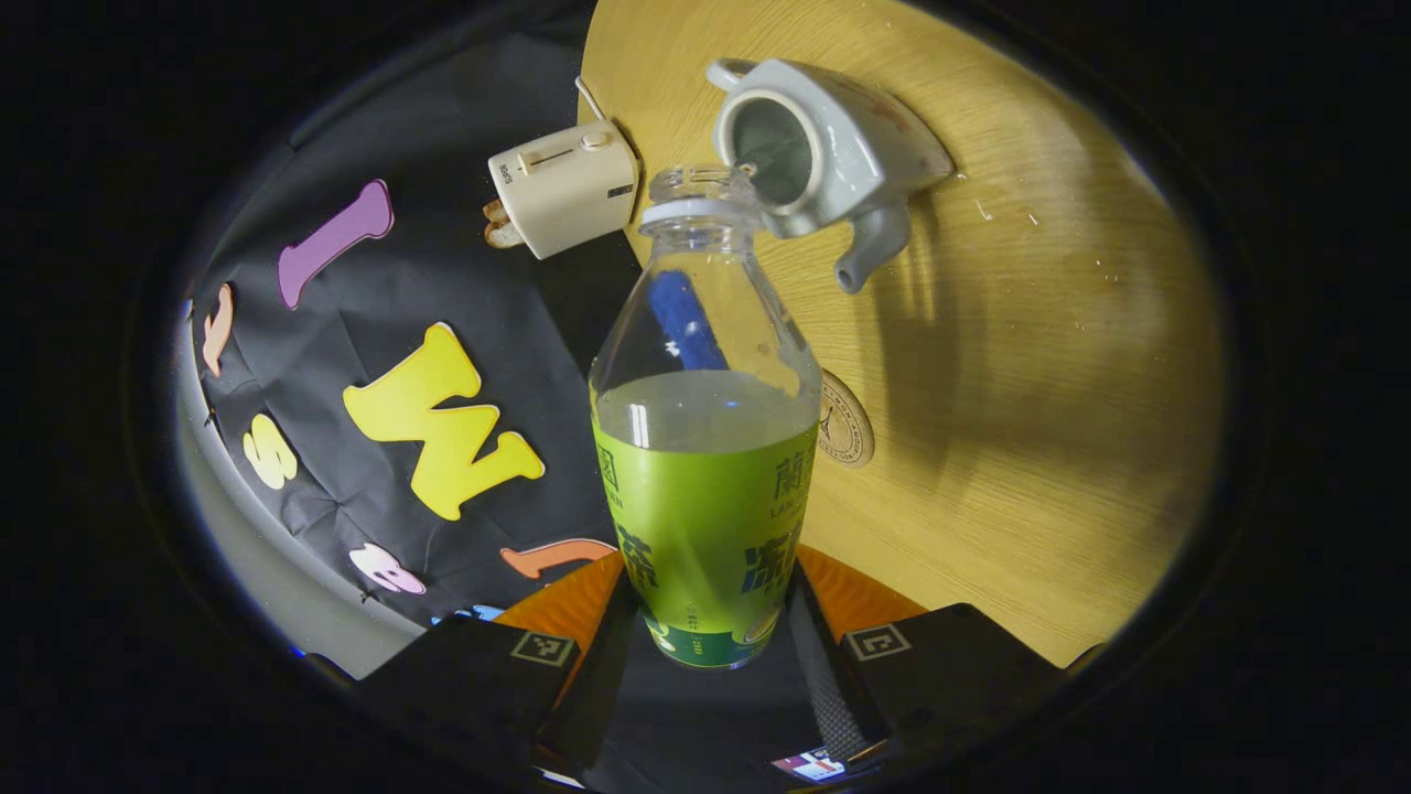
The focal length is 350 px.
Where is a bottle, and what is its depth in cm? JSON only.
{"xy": [708, 376], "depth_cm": 7.2}
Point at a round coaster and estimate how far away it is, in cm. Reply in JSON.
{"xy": [844, 428], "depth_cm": 30.4}
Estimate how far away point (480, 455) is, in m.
0.514
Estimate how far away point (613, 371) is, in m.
0.077
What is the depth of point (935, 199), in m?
0.108
